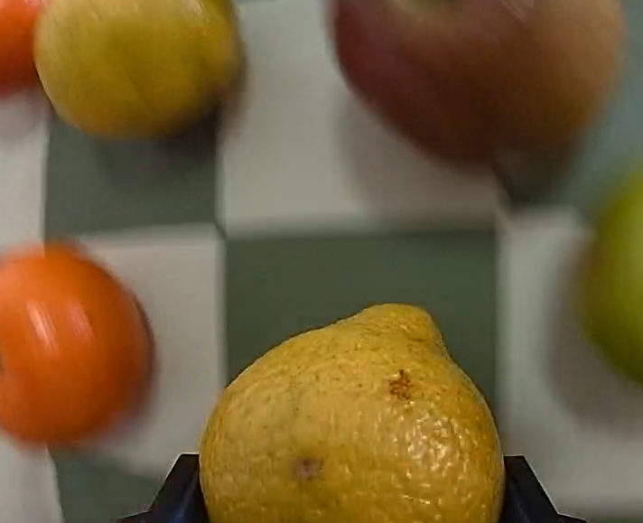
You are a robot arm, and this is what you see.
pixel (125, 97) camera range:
0.123 m
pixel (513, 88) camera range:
0.086 m
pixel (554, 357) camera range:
0.115 m
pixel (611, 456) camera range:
0.109 m
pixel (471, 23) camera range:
0.082 m
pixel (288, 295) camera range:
0.136 m
